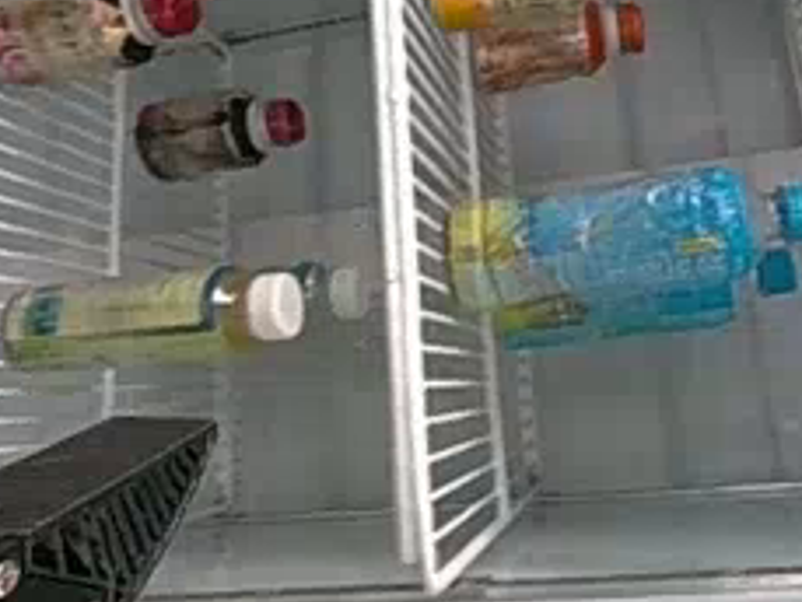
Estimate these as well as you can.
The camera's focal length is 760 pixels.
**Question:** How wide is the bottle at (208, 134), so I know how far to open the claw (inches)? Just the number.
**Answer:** 2.3

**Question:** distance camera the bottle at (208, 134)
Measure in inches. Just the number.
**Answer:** 23.2

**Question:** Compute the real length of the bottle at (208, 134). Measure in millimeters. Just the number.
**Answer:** 133

